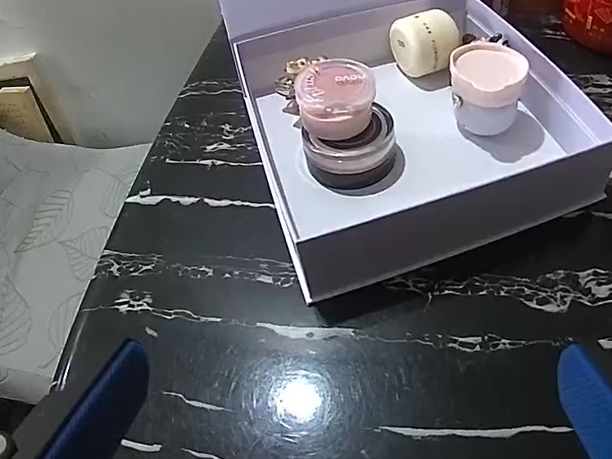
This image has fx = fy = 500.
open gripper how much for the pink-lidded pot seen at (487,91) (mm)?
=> 53 millimetres
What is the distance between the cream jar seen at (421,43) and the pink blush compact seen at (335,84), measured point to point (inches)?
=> 4.2 inches
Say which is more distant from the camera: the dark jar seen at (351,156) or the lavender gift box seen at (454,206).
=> The dark jar
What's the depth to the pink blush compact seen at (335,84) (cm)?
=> 33.5 centimetres
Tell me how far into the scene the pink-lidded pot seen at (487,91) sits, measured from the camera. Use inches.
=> 13.2 inches
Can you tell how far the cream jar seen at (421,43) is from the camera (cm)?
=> 40.0 centimetres
